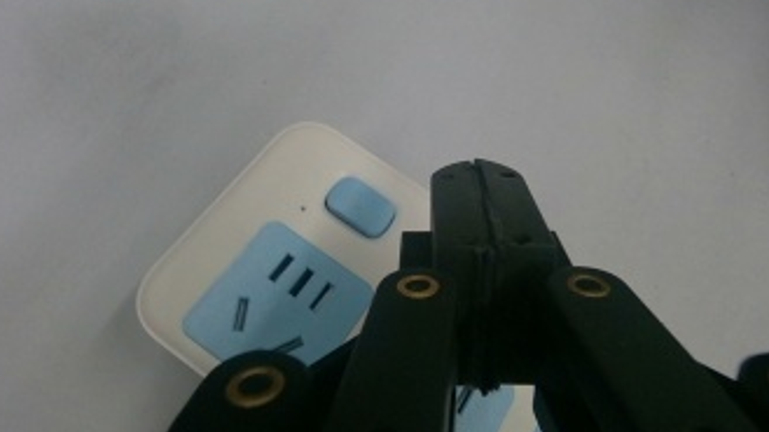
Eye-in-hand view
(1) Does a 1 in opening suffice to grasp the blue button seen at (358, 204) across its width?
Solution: Yes
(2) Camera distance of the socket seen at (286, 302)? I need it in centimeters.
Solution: 13
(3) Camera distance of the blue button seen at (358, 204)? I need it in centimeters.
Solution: 14
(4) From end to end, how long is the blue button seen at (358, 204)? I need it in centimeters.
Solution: 2
